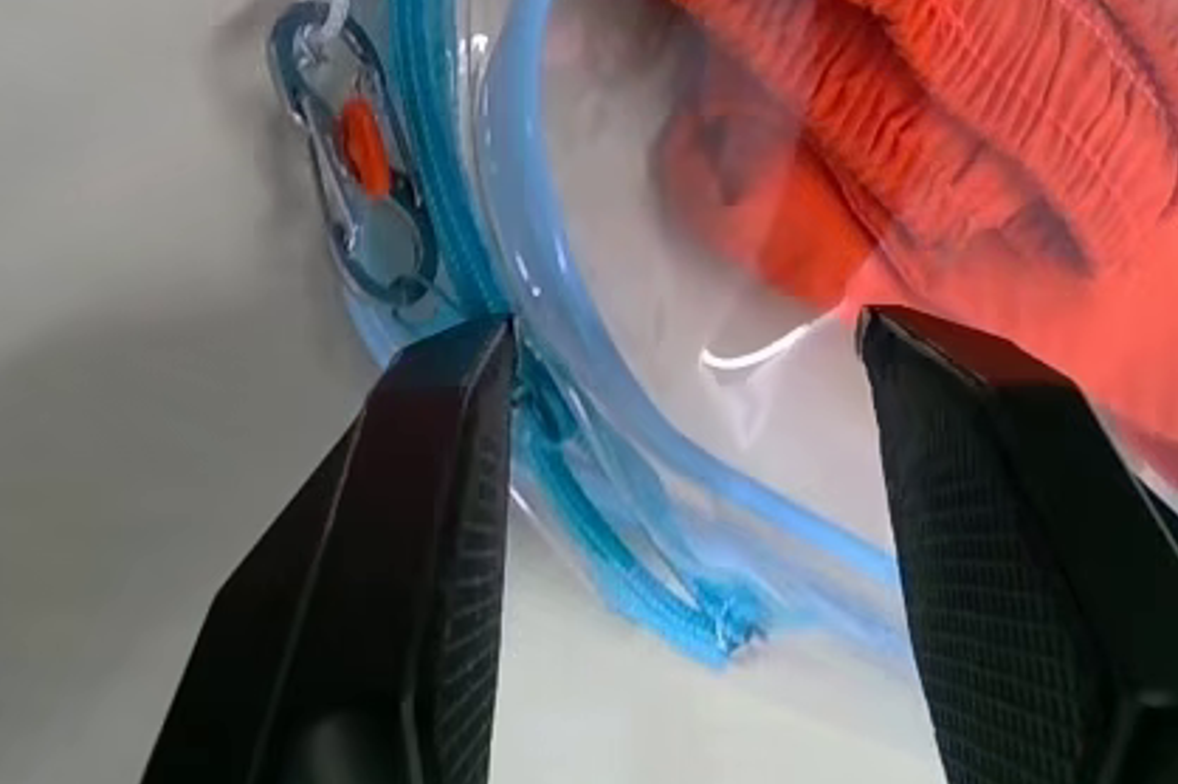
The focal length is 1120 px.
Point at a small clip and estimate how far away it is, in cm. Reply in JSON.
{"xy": [328, 80], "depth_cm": 11.9}
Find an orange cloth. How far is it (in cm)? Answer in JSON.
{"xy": [1030, 40], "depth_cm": 12.7}
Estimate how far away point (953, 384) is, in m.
0.080
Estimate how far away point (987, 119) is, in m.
0.129
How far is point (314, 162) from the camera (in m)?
0.121
